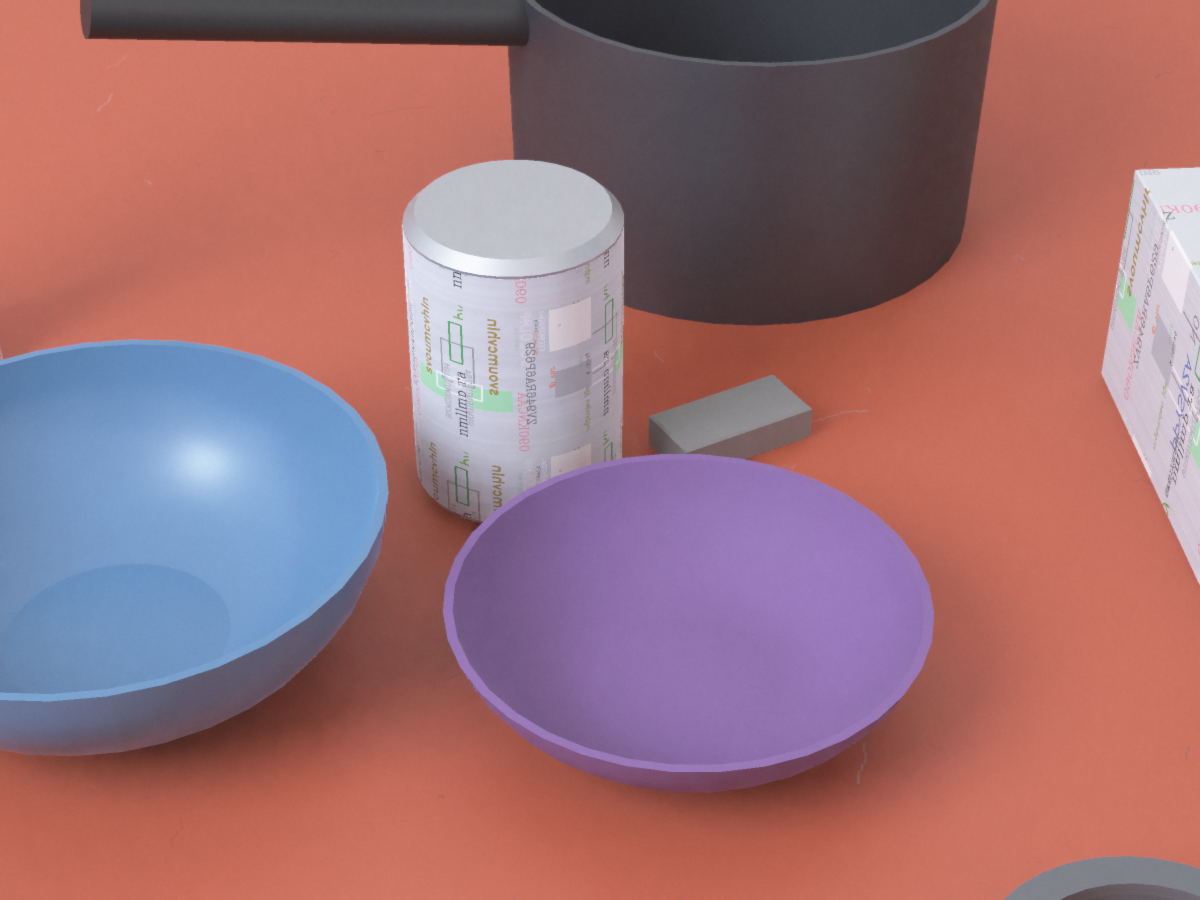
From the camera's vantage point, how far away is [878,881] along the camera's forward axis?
63.5 cm

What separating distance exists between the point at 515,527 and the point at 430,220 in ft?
0.345

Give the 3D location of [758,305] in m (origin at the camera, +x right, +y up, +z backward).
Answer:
(0.063, 0.057, -0.867)

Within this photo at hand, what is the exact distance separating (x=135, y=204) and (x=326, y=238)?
0.090 m

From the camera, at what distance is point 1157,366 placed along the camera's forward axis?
77.7 cm

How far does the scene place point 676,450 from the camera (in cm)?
78.8

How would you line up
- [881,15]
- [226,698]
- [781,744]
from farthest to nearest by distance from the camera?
[881,15], [781,744], [226,698]

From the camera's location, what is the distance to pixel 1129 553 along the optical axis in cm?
75.7

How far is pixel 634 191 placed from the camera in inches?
33.43

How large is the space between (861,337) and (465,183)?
0.199 metres

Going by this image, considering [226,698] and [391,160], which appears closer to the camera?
[226,698]

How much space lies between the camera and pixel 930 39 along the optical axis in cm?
82.1

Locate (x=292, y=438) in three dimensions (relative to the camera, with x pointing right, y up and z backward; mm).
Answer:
(-105, 4, -747)

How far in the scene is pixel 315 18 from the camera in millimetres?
818

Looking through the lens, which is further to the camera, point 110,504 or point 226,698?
point 110,504

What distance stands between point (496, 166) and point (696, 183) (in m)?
0.112

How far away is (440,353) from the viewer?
28.74 inches
